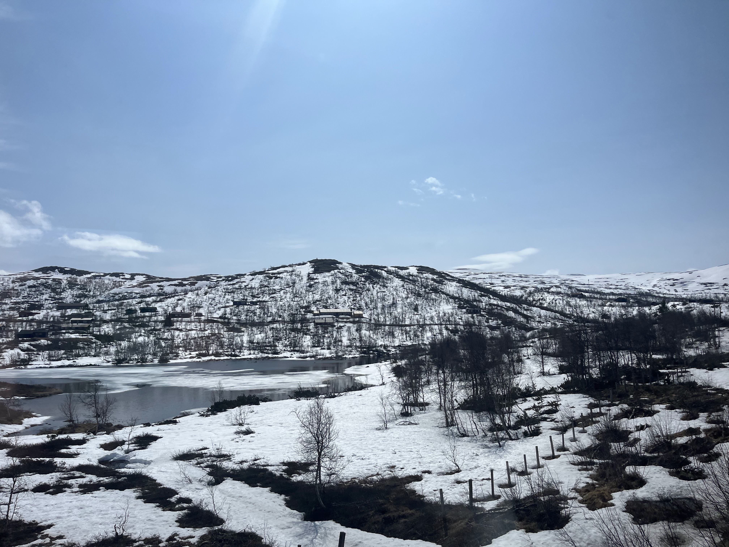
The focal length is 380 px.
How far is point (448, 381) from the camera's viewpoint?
5166 cm

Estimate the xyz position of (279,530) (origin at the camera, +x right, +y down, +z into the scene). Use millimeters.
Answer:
(-3710, 11177, 16594)

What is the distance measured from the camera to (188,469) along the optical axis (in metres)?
24.5

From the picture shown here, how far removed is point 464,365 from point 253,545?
33.0 m

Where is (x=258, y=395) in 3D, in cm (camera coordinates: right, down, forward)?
(-1537, 1772, 5525)

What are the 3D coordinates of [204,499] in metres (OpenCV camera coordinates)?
(-8.32, 11.76, 19.81)

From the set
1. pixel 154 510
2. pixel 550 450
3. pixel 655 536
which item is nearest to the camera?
pixel 655 536

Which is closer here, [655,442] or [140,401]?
[655,442]

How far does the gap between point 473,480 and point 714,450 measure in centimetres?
1066

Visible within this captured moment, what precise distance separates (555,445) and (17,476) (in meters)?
32.0

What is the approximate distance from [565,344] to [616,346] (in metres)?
6.66

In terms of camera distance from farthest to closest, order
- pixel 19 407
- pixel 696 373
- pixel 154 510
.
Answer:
pixel 19 407, pixel 696 373, pixel 154 510

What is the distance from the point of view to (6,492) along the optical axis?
19.8m

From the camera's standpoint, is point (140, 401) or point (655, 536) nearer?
point (655, 536)

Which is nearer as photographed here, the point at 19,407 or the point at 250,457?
the point at 250,457

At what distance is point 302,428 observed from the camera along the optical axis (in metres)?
33.8

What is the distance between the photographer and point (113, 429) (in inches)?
1399

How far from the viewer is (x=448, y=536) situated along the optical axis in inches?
587

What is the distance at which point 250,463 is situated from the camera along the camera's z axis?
83.8ft

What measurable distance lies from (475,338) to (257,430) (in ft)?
79.6

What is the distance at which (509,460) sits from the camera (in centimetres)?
2266

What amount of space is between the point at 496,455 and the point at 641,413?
10.4 metres

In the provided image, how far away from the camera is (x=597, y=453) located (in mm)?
20500
